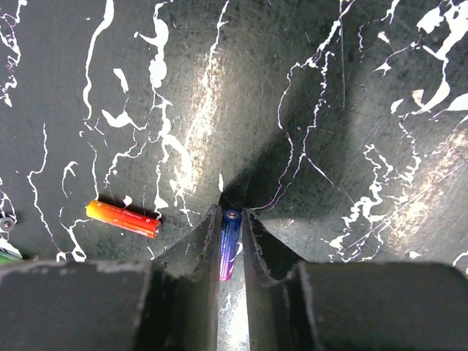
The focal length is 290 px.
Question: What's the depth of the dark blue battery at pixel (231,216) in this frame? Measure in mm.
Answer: 146 mm

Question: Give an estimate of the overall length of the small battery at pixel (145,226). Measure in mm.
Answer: 44 mm

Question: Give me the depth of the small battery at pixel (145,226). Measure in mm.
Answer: 161 mm

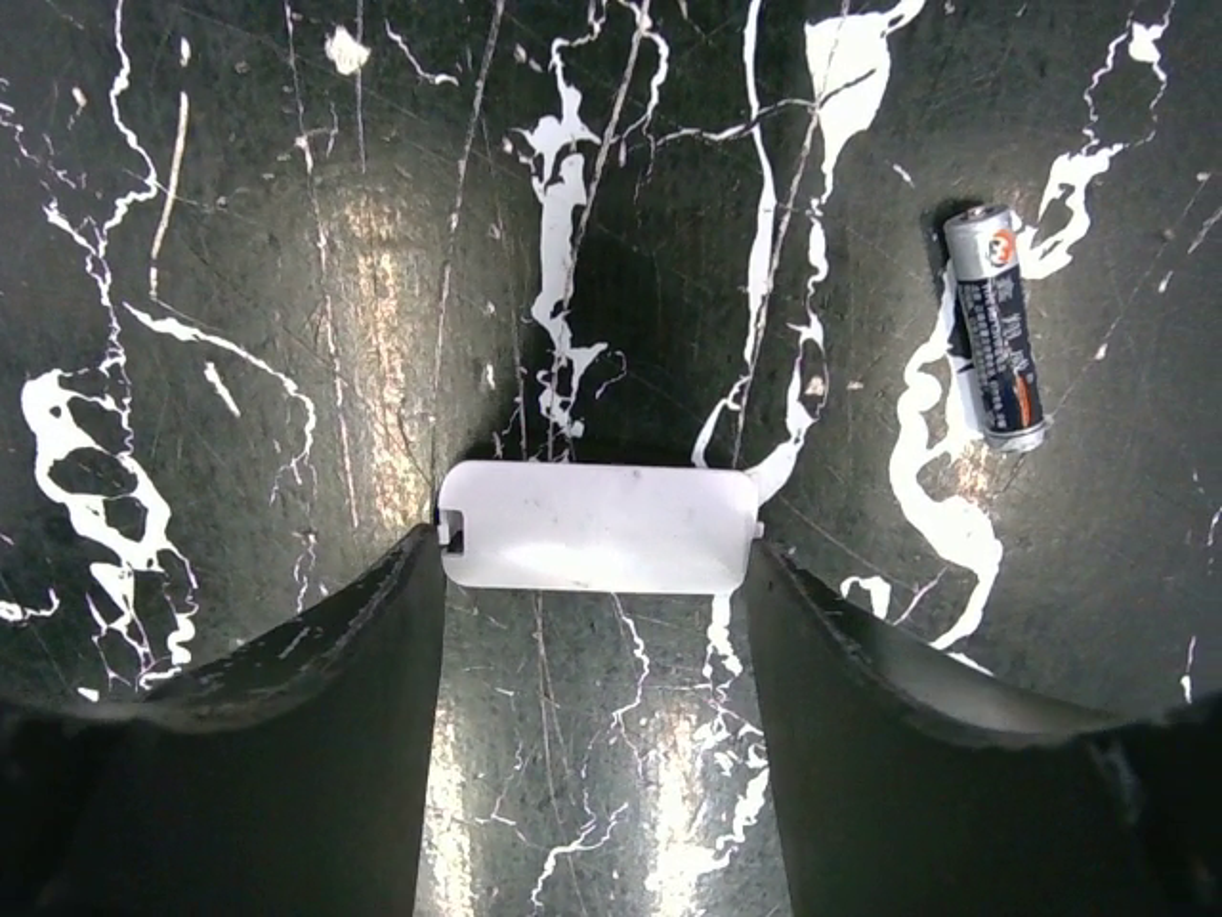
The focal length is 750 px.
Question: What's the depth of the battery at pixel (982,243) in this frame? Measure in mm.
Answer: 119 mm

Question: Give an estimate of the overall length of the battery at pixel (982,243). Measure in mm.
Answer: 43 mm

